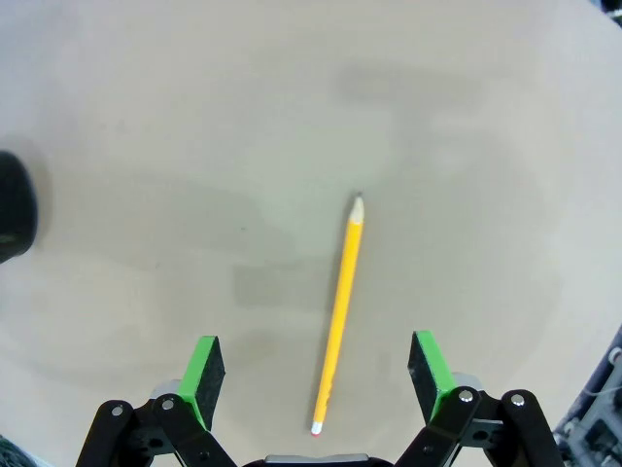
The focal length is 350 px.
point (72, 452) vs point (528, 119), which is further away Seen from the camera, of point (72, 452) and point (528, 119) the further one is point (72, 452).
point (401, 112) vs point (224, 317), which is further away Seen from the camera, of point (401, 112) and point (224, 317) the further one is point (224, 317).
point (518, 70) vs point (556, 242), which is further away Seen from the camera, of point (518, 70) and point (556, 242) the further one is point (556, 242).
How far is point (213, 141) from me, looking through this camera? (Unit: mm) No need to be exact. Point (213, 141) is at a depth of 184 millimeters.
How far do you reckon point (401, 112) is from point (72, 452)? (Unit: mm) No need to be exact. Between point (401, 112) and point (72, 452), the distance is 455 millimeters.
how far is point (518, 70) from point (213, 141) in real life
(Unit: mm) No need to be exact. Measured in 3D, the distance from point (213, 141) to point (518, 70) is 183 millimeters.
